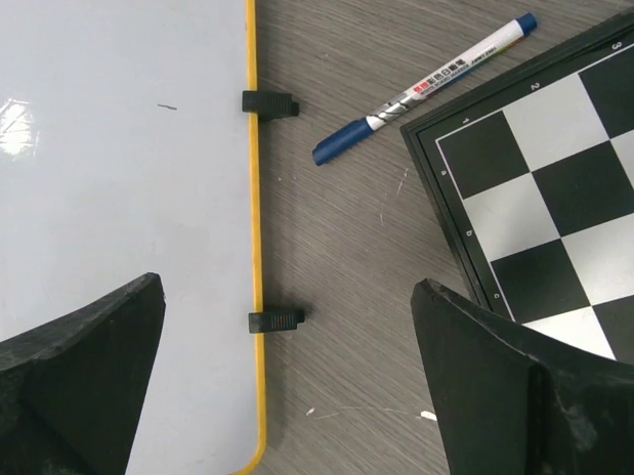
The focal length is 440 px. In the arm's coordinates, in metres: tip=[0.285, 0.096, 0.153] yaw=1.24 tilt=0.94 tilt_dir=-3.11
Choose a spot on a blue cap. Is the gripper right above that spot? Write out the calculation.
Blue cap: pixel (525, 22)
Spot straight below the gripper: (389, 260)
Offset right in the image ≈ 0.075 m
Offset up in the image ≈ 0.128 m
Image right, in the arm's axes = (cos(yaw), sin(yaw)) = (cos(1.24), sin(1.24)) = (0.325, 0.946)
Image up, in the arm's axes = (-sin(yaw), cos(yaw)) = (-0.946, 0.325)
Move = offset right · image right + offset up · image up = 0.075 · (0.325, 0.946) + 0.128 · (-0.946, 0.325) = (-0.097, 0.113) m
Target = tip + move = (0.285, 0.096) + (-0.097, 0.113) = (0.188, 0.209) m
Length of the move = √((-0.097)² + 0.113²) = 0.149 m
Lined up (within 0.02 m)? 0.149 ≥ 0.02, so no
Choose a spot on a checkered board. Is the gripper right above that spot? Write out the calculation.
Checkered board: pixel (577, 167)
Spot straight below the gripper: (389, 260)
Offset right in the image ≈ 0.098 m
Offset up in the image ≈ 0.050 m
Image right, in the arm's axes = (cos(yaw), sin(yaw)) = (cos(1.24), sin(1.24)) = (0.325, 0.946)
Image up, in the arm's axes = (-sin(yaw), cos(yaw)) = (-0.946, 0.325)
Move = offset right · image right + offset up · image up = 0.098 · (0.325, 0.946) + 0.050 · (-0.946, 0.325) = (-0.015, 0.109) m
Target = tip + move = (0.285, 0.096) + (-0.015, 0.109) = (0.270, 0.205) m
Length of the move = √((-0.015)² + 0.109²) = 0.110 m
Lined up (within 0.02 m)? 0.110 ≥ 0.02, so no
